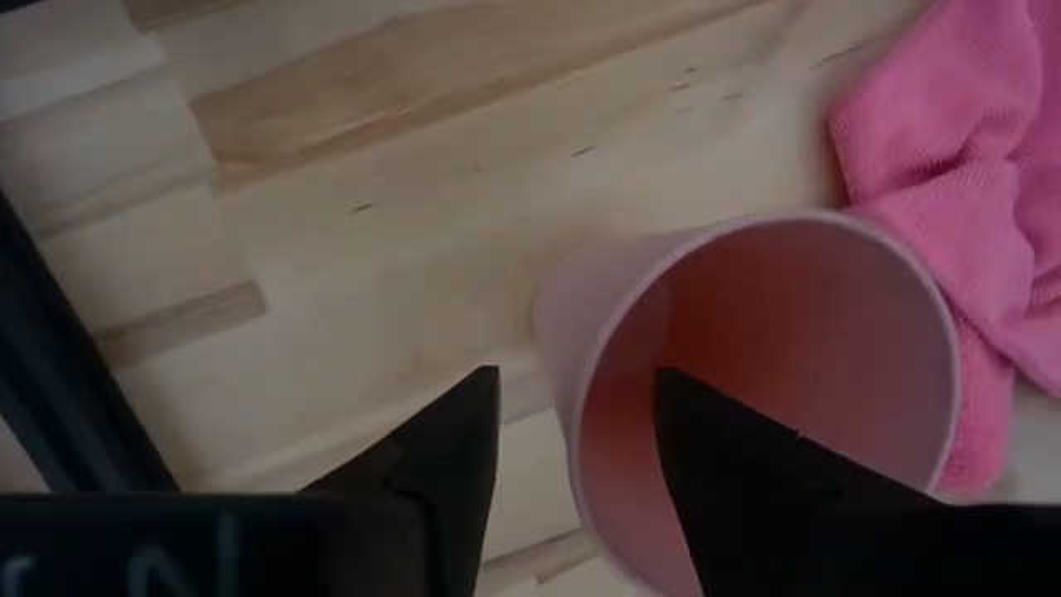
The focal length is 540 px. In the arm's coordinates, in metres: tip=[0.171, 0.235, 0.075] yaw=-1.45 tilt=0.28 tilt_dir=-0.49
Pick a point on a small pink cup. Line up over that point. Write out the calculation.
Small pink cup: at (755, 390)
Spot straight below the gripper: (522, 325)
Offset right in the picture: about 0.058 m
Offset up in the picture: about -0.011 m
Picture right, in the arm's axes = (cos(yaw), sin(yaw)) = (cos(-1.45), sin(-1.45)) = (0.121, -0.993)
Picture up, in the arm's axes = (-sin(yaw), cos(yaw)) = (0.993, 0.121)
Move = offset right * picture right + offset up * picture up = 0.058 * (0.121, -0.993) + (-0.011) * (0.993, 0.121) = (-0.004, -0.059) m
Goal = tip + move = (0.171, 0.235) + (-0.004, -0.059) = (0.167, 0.176) m
Distance to move = sqrt((-0.004)^2 + (-0.059)^2) = 0.059 m
Lined up before the move (within 0.02 m)? 0.059 >= 0.02, so no
